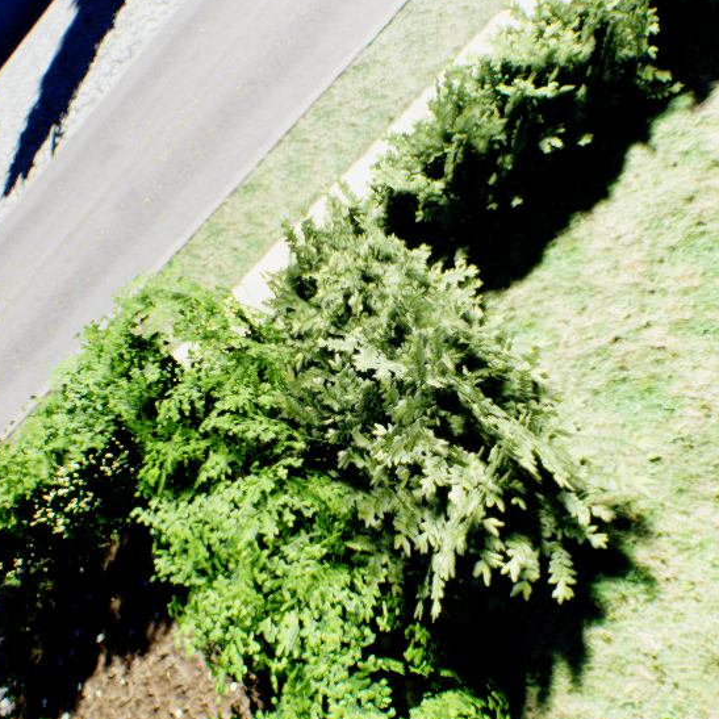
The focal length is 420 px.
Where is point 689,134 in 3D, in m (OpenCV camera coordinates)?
(3.26, -2.21, 4.08)

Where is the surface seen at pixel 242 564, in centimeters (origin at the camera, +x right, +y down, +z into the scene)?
(-78, 139, 283)

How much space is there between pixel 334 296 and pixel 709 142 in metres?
3.88

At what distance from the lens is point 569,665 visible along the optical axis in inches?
119

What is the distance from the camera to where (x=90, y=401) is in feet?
14.6

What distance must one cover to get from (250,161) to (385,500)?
7.31 m

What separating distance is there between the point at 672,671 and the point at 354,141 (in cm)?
706

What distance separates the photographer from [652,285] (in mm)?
3739

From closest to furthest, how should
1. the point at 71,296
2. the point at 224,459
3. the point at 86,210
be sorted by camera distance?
the point at 224,459
the point at 71,296
the point at 86,210

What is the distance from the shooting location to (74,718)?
17.7 ft

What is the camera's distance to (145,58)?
12929 millimetres

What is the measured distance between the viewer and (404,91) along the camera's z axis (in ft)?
20.9

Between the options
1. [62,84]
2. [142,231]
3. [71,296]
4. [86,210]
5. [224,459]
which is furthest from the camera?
[62,84]

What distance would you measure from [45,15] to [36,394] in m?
24.2

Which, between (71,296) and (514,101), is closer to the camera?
(514,101)

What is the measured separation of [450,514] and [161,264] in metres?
7.40

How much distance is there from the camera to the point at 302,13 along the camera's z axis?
909 centimetres

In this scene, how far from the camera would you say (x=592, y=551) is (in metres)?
3.23

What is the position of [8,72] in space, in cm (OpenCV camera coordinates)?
(-1707, -1393, 2245)

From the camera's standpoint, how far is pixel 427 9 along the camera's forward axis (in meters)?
6.81

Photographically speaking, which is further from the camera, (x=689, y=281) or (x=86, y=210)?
(x=86, y=210)

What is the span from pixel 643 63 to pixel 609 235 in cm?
218

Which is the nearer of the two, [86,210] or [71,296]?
[71,296]
